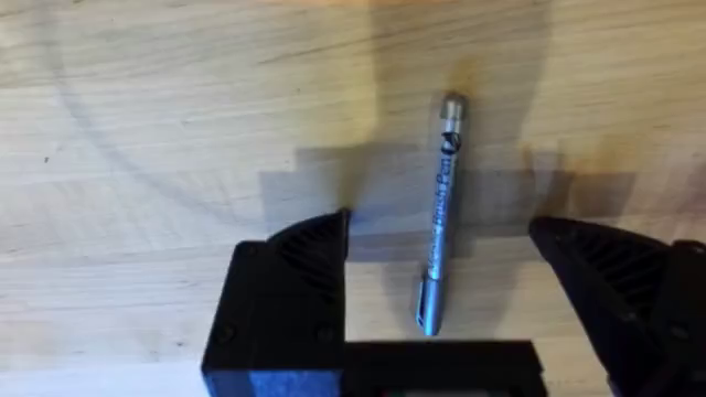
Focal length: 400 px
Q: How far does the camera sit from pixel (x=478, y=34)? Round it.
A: The depth is 16cm.
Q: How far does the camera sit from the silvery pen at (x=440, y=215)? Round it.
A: The depth is 20cm.
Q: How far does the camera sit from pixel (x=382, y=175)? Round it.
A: The depth is 20cm.
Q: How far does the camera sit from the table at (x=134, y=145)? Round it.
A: The depth is 19cm.
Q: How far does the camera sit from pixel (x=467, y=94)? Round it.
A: The depth is 18cm.
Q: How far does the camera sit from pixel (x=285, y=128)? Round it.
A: The depth is 18cm.
